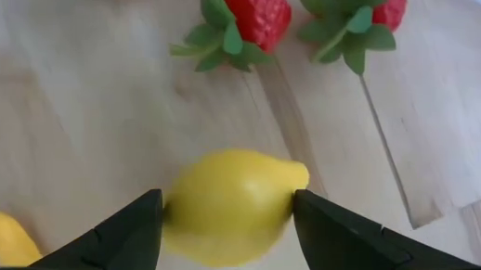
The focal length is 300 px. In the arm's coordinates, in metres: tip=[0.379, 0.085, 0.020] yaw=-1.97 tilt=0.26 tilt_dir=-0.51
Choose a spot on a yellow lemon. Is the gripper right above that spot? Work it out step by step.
Yellow lemon: pixel (228, 199)
Where the gripper would land: (237, 203)
Offset right in the picture: about -0.005 m
Offset up in the picture: about 0.003 m
Picture right, in the arm's axes = (cos(yaw), sin(yaw)) = (cos(-1.97), sin(-1.97)) = (-0.389, -0.921)
Picture up, in the arm's axes = (-sin(yaw), cos(yaw)) = (0.921, -0.389)
Move = offset right * picture right + offset up * picture up = -0.005 * (-0.389, -0.921) + 0.003 * (0.921, -0.389) = (0.005, 0.003) m
New position = tip + move = (0.379, 0.085) + (0.005, 0.003) = (0.384, 0.088) m
Distance to move = sqrt(0.005^2 + 0.003^2) = 0.006 m
Lined up (within 0.02 m)? 0.006 < 0.02, so yes
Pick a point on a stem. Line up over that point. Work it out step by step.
Stem: pixel (337, 37)
Where the gripper would land: (237, 203)
Offset right in the picture: about 0.037 m
Offset up in the picture: about 0.060 m
Picture right, in the arm's axes = (cos(yaw), sin(yaw)) = (cos(-1.97), sin(-1.97)) = (-0.389, -0.921)
Picture up, in the arm's axes = (-sin(yaw), cos(yaw)) = (0.921, -0.389)
Move = offset right * picture right + offset up * picture up = 0.037 * (-0.389, -0.921) + 0.060 * (0.921, -0.389) = (0.041, -0.057) m
New position = tip + move = (0.379, 0.085) + (0.041, -0.057) = (0.420, 0.028) m
Distance to move = sqrt(0.041^2 + (-0.057)^2) = 0.070 m
Lined up already (within 0.02 m)? 0.070 >= 0.02, so no
